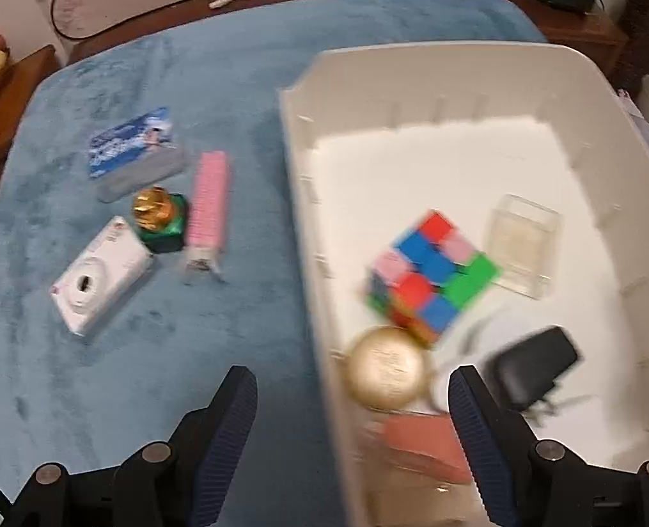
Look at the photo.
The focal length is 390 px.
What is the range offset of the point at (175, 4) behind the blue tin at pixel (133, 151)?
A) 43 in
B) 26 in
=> B
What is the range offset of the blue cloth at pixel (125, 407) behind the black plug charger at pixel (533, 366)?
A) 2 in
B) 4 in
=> A
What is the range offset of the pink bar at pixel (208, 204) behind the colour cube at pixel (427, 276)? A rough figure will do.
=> 3 in.
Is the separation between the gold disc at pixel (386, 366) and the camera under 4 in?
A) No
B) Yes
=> A
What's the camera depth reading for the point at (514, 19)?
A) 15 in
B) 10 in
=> A
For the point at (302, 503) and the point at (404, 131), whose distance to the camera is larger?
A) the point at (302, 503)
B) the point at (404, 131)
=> B
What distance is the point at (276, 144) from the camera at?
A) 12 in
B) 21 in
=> A
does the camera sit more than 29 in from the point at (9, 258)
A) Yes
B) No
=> B
